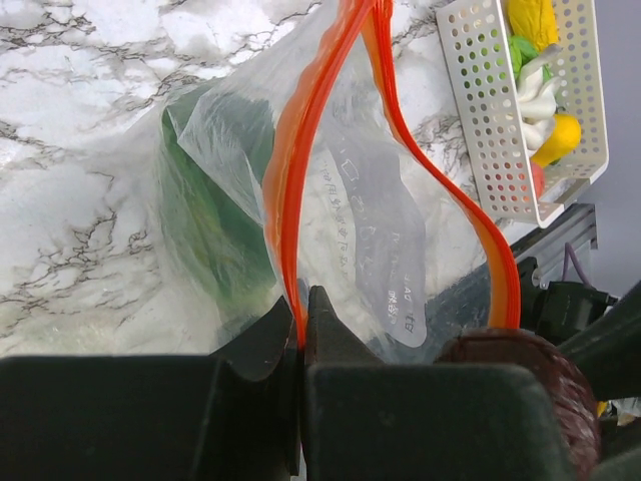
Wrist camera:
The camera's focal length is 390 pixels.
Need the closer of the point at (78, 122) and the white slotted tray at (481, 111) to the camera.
point at (78, 122)
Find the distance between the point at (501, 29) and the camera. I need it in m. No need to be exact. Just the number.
0.40
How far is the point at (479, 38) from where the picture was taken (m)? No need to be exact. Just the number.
0.43
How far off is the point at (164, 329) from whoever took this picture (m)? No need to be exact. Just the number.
0.32
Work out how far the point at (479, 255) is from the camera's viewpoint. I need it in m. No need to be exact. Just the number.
0.55
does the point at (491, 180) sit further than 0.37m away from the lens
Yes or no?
Yes.
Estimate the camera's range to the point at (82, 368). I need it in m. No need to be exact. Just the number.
0.03
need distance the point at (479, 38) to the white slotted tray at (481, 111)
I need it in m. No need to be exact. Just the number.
0.08
